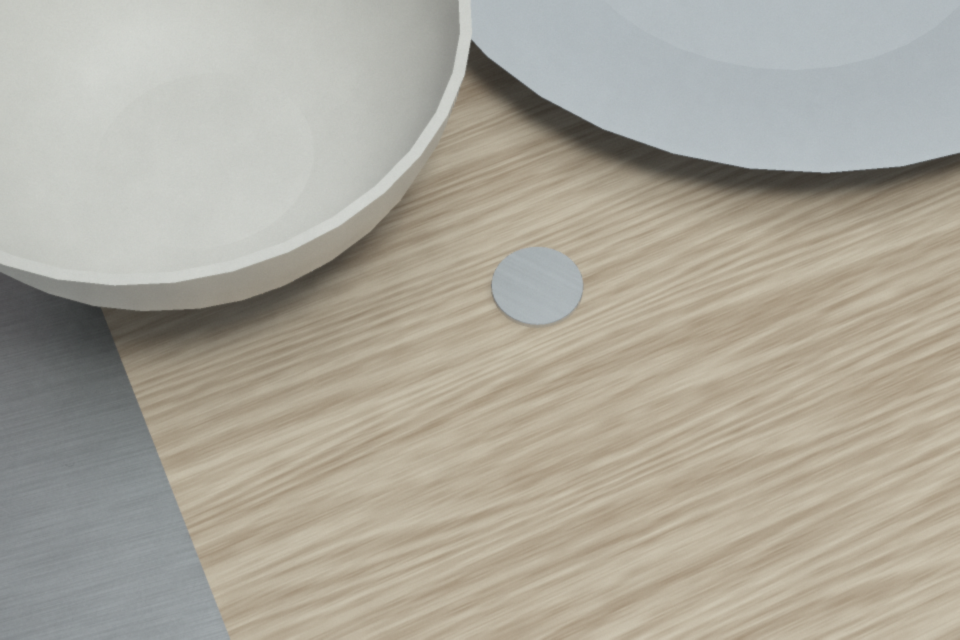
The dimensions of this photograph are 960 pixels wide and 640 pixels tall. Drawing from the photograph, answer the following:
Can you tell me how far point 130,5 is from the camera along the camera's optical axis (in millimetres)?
450

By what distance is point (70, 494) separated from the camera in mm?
386

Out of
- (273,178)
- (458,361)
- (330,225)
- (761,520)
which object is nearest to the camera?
(330,225)

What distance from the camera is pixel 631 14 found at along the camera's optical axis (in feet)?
1.508

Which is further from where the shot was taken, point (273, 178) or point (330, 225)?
point (273, 178)

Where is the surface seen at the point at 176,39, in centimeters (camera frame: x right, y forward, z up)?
(-9.1, 45.4, 8.4)

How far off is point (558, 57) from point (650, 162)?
0.040 metres

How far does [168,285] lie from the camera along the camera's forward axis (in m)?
0.349

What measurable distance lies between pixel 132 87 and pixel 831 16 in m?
0.210

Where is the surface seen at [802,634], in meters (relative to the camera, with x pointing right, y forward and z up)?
(0.077, 0.363, -0.075)

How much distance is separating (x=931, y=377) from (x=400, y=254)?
14.6 centimetres

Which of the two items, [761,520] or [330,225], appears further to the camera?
[761,520]

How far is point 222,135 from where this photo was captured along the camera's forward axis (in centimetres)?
43.9

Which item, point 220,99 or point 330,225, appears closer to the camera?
point 330,225

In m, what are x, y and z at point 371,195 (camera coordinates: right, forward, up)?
(-0.026, 0.359, 0.029)

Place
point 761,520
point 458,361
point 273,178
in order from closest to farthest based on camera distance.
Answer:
point 761,520 → point 458,361 → point 273,178

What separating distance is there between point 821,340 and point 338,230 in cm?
13.6

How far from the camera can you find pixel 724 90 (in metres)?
0.437

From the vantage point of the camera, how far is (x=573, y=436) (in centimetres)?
39.1

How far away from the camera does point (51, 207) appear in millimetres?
422

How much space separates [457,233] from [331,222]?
0.075m

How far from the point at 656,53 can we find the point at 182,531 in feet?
0.640

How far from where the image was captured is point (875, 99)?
17.02 inches
